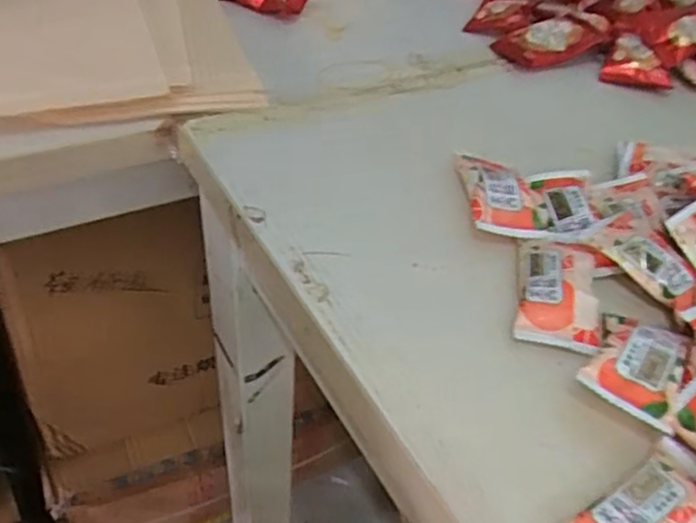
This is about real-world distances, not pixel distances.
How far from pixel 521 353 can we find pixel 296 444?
0.584m

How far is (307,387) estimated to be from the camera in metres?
0.785

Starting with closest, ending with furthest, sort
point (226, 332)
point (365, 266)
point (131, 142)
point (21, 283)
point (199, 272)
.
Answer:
point (365, 266) < point (131, 142) < point (226, 332) < point (21, 283) < point (199, 272)

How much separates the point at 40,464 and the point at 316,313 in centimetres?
55.7

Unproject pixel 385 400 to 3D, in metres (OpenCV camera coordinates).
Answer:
(0.016, 0.058, 0.272)

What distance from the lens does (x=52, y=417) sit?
65.8 cm

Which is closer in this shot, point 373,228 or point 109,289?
point 373,228

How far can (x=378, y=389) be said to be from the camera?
27.6 cm

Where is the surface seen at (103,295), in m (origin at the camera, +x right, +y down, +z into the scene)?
(-0.221, 0.030, 0.591)

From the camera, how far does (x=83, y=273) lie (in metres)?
0.562

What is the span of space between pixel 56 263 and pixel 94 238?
40 millimetres

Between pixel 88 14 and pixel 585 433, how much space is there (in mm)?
394

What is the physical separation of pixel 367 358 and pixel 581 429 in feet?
0.306

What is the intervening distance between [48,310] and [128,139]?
0.803ft

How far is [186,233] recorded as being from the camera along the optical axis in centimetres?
57.7

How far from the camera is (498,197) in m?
0.355

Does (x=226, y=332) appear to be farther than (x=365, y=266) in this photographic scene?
Yes

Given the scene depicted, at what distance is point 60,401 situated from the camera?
644 millimetres

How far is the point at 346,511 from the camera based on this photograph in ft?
3.228

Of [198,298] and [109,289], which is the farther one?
[198,298]

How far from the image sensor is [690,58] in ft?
1.666

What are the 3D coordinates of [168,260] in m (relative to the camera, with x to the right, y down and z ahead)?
(-0.164, -0.001, 0.594)

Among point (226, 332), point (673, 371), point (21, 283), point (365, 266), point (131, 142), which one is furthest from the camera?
point (21, 283)
